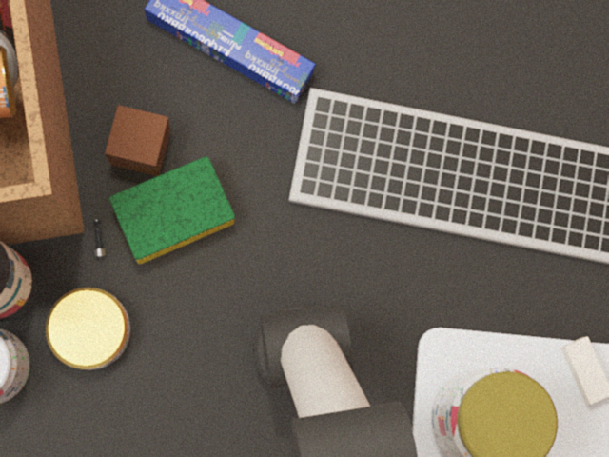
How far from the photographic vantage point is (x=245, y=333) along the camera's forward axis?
1.128 m

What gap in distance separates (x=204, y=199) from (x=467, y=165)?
296 mm

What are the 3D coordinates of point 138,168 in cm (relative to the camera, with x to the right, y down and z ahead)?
(-18.1, -6.5, 113.3)

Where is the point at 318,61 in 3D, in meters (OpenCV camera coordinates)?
(0.016, -0.190, 1.184)

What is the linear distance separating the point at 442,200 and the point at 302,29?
25.3 cm

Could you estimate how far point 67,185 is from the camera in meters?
1.043

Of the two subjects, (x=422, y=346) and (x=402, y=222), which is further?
(x=402, y=222)

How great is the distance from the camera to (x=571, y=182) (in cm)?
116.6

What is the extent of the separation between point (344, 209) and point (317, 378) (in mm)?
330

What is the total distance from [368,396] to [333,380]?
11.78 inches

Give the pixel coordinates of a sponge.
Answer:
[172, 209]

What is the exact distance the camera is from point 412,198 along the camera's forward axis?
45.37 inches

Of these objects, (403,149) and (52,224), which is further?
(403,149)

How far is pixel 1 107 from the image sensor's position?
94.4 cm

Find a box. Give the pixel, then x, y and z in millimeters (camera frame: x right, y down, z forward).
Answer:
(233, 44), at (-78, -203, 1144)

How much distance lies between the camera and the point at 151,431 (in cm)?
110.4

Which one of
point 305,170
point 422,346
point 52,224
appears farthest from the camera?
point 305,170

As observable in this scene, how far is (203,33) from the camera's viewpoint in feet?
3.750

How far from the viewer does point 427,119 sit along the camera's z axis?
1165 mm
